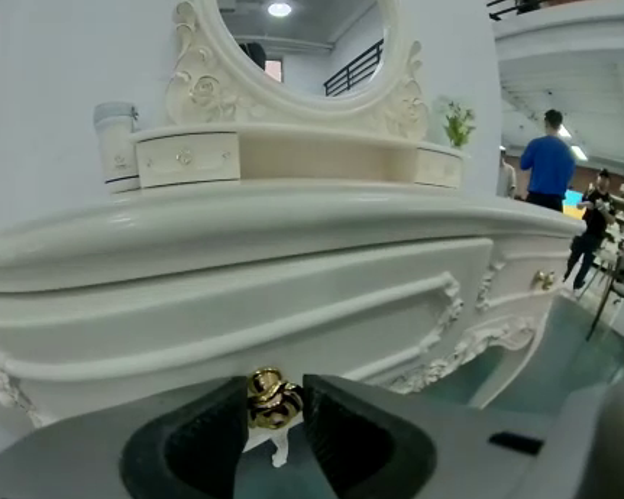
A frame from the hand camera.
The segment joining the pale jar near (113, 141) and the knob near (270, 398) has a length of 19.1 in.
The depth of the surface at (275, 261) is 4.0 in.
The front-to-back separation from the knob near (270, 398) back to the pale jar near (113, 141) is 7.7 in.
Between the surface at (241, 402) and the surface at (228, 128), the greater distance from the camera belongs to the surface at (228, 128).
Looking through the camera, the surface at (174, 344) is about 3.2 in away.
